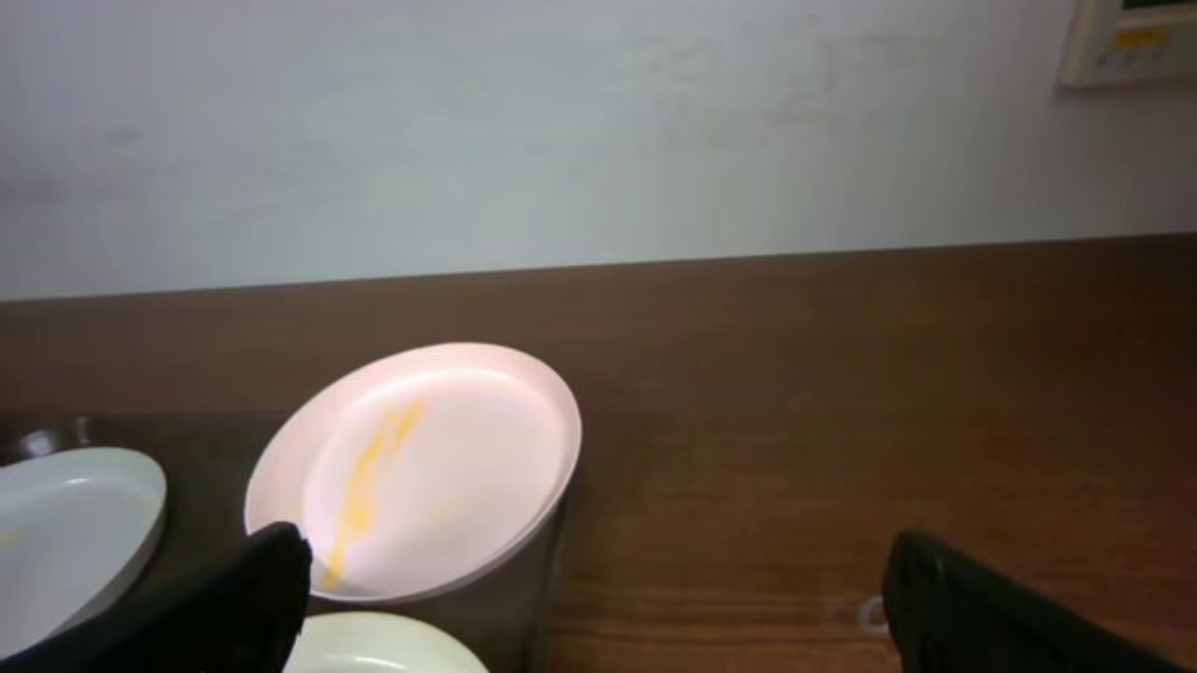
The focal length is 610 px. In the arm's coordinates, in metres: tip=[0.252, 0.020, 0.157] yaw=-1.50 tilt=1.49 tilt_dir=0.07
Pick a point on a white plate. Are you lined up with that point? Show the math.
White plate: pixel (81, 496)
Going straight down, the gripper lands: below the image
Error right in the image: about -0.341 m
Error up in the image: about 0.214 m
Image right, in the arm's axes = (cos(yaw), sin(yaw)) = (cos(-1.50), sin(-1.50)) = (0.071, -0.997)
Image up, in the arm's axes = (-sin(yaw), cos(yaw)) = (0.997, 0.071)
Move = error right * image right + error up * image up = -0.341 * (0.071, -0.997) + 0.214 * (0.997, 0.071) = (0.189, 0.355) m
New position = tip + move = (0.252, 0.020) + (0.189, 0.355) = (0.441, 0.375) m
Distance to move = sqrt(0.189^2 + 0.355^2) = 0.402 m
Lined up (within 0.02 m)? 0.402 >= 0.02, so no
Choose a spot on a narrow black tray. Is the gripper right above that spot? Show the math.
Narrow black tray: pixel (206, 447)
Going straight down, the gripper lands: below the image
Error right in the image: about -0.287 m
Error up in the image: about 0.259 m
Image right, in the arm's axes = (cos(yaw), sin(yaw)) = (cos(-1.50), sin(-1.50)) = (0.071, -0.997)
Image up, in the arm's axes = (-sin(yaw), cos(yaw)) = (0.997, 0.071)
Move = error right * image right + error up * image up = -0.287 * (0.071, -0.997) + 0.259 * (0.997, 0.071) = (0.238, 0.305) m
New position = tip + move = (0.252, 0.020) + (0.238, 0.305) = (0.490, 0.325) m
Distance to move = sqrt(0.238^2 + 0.305^2) = 0.387 m
Lined up (within 0.02 m)? 0.387 >= 0.02, so no
